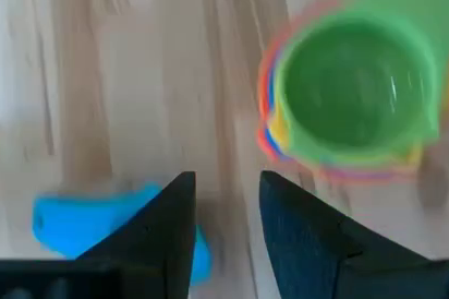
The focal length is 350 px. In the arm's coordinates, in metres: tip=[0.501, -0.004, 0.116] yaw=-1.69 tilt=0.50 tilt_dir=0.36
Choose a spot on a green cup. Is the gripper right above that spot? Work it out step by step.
Green cup: pixel (363, 68)
Spot straight below the gripper: (262, 173)
Offset right in the image ≈ 0.054 m
Offset up in the image ≈ 0.055 m
Image right, in the arm's axes = (cos(yaw), sin(yaw)) = (cos(-1.69), sin(-1.69)) = (-0.119, -0.993)
Image up, in the arm's axes = (-sin(yaw), cos(yaw)) = (0.993, -0.119)
Move = offset right × image right + offset up × image up = 0.054 × (-0.119, -0.993) + 0.055 × (0.993, -0.119) = (0.048, -0.060) m
New position = tip + move = (0.501, -0.004) + (0.048, -0.060) = (0.549, -0.064) m
Length of the move = √(0.048² + (-0.060)²) = 0.077 m
Lined up (within 0.02 m)? 0.077 ≥ 0.02, so no
